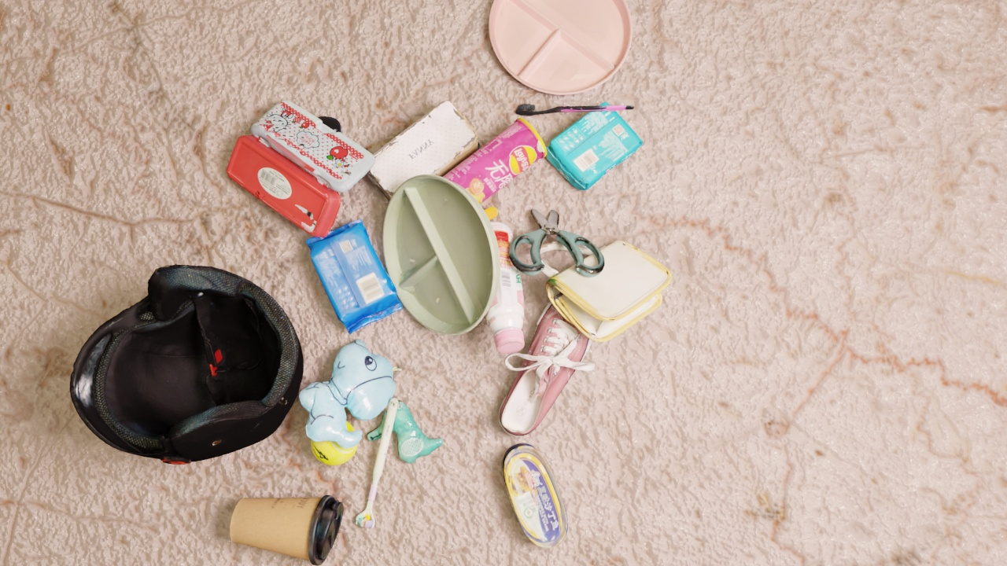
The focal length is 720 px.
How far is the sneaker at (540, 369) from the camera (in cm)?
104.2
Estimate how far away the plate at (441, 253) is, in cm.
101.6
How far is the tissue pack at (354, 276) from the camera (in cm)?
106.7
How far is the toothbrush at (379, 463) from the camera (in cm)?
102.9
